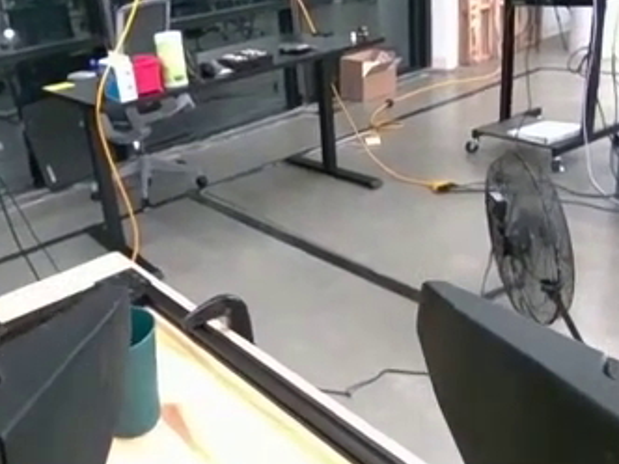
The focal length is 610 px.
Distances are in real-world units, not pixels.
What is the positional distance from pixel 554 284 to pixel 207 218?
71.50 inches

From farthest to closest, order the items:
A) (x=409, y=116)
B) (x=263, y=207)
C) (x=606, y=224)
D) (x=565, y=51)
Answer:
1. (x=565, y=51)
2. (x=409, y=116)
3. (x=263, y=207)
4. (x=606, y=224)

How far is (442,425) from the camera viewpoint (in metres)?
1.760

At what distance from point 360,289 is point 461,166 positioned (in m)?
1.384

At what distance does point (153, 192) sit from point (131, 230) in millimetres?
670

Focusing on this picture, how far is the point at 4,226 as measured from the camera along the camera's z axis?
10.385ft

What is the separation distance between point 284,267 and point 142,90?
37.37 inches

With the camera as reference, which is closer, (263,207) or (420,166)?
(263,207)

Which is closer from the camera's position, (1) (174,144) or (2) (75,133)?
(2) (75,133)

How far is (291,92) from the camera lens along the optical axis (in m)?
4.916

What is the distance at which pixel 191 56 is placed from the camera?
2.539 meters

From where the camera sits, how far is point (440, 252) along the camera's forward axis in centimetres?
265.0

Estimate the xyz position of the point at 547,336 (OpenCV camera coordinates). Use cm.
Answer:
(3.2, 1.4, 8.7)

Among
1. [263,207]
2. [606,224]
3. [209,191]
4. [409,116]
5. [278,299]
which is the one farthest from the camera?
[409,116]

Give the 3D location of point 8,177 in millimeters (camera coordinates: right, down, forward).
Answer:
(-1918, -341, 3617)

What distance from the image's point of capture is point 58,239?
2.971 meters

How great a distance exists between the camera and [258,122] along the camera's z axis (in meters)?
4.681

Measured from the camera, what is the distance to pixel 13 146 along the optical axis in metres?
3.611

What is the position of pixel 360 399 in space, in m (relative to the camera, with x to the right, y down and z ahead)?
(0.145, 0.500, 1.874)

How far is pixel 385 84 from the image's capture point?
4886mm

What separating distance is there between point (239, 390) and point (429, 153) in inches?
128.70

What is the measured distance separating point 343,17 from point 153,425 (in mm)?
4969

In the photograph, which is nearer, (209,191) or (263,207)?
(263,207)
